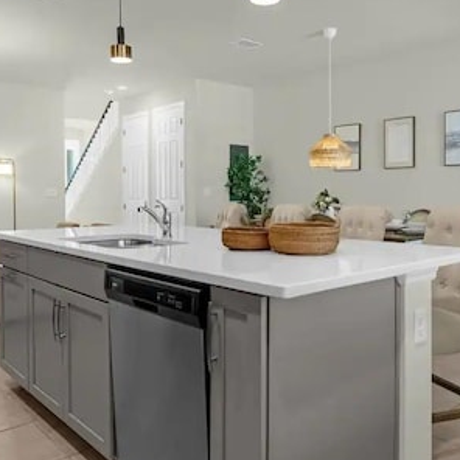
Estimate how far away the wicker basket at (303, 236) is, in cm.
193.8
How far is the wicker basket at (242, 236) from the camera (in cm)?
213.9
